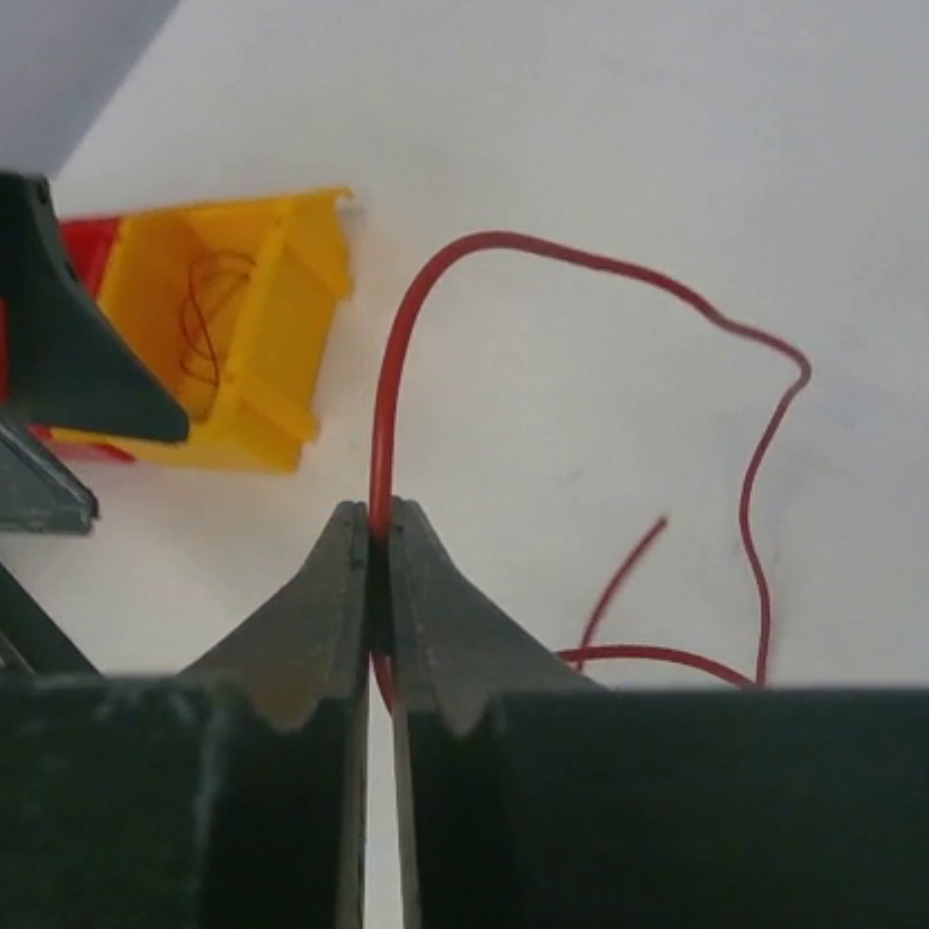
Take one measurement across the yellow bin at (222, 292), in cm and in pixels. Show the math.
Real span: about 13.6 cm
Edge pixels: (99, 290), (324, 343)
Apparent span = sqrt((324 - 99)^2 + (343 - 290)^2) = 231 px
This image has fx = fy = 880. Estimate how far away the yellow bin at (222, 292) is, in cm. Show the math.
Depth = focal length * real span / apparent span = 880 * 13.6 / 231 = 51.8 cm
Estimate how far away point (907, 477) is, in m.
0.357
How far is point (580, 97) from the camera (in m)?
0.504
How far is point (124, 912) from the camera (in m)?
0.028
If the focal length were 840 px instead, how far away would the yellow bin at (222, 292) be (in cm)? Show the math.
Depth = focal length * real span / apparent span = 840 * 13.6 / 231 = 49.5 cm
